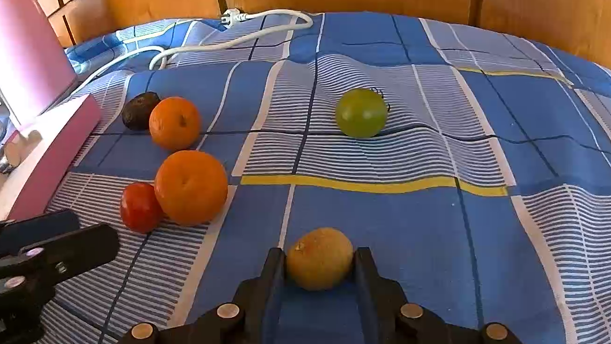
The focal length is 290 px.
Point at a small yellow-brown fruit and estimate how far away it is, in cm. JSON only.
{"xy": [320, 257], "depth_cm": 10.8}
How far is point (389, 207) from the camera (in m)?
0.145
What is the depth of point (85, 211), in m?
0.156
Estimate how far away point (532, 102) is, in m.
0.202
